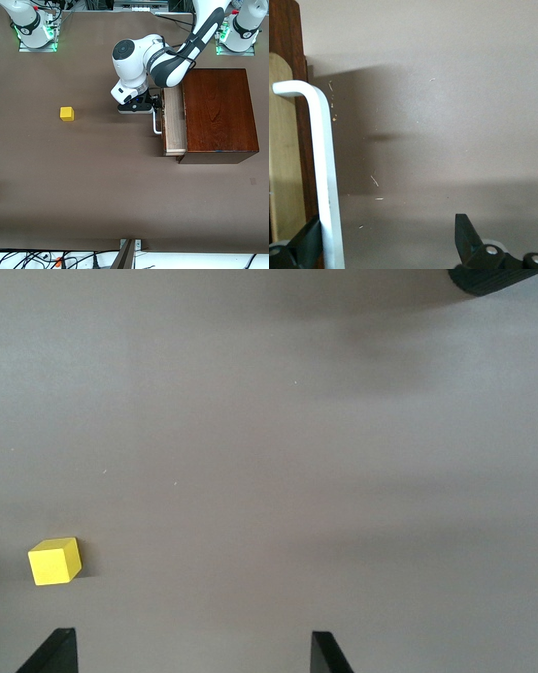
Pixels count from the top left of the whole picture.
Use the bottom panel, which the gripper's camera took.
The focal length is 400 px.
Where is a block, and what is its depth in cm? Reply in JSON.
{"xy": [55, 563], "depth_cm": 53.2}
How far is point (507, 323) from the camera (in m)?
0.50
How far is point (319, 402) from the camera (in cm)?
52.6
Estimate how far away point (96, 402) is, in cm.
53.1
